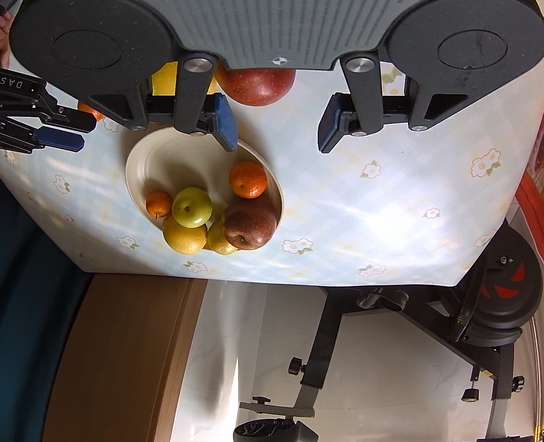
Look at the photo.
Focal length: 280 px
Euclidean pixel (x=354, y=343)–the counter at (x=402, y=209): 802 millimetres.
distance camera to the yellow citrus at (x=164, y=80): 184 millimetres.
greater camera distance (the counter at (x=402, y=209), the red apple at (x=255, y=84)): The counter.
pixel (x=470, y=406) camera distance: 633 millimetres.
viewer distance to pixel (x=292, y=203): 334 millimetres.
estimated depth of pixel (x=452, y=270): 405 millimetres.
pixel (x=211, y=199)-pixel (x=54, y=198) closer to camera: Pixel (x=211, y=199).
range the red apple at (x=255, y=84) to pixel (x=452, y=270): 442 millimetres.
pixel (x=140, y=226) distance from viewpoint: 411 millimetres.
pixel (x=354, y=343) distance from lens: 941 millimetres.
